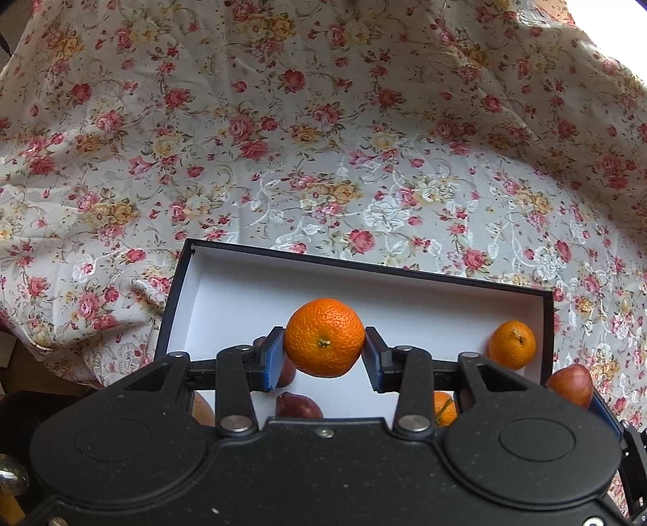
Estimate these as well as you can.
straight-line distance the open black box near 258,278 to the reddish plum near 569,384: 0.259 m
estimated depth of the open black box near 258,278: 0.269 m
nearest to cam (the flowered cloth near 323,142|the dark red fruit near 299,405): the dark red fruit
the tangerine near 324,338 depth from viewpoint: 0.132 m
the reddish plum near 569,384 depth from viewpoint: 0.127 m
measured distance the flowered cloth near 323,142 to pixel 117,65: 0.250 m
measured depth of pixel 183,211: 0.305 m
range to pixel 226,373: 0.082 m
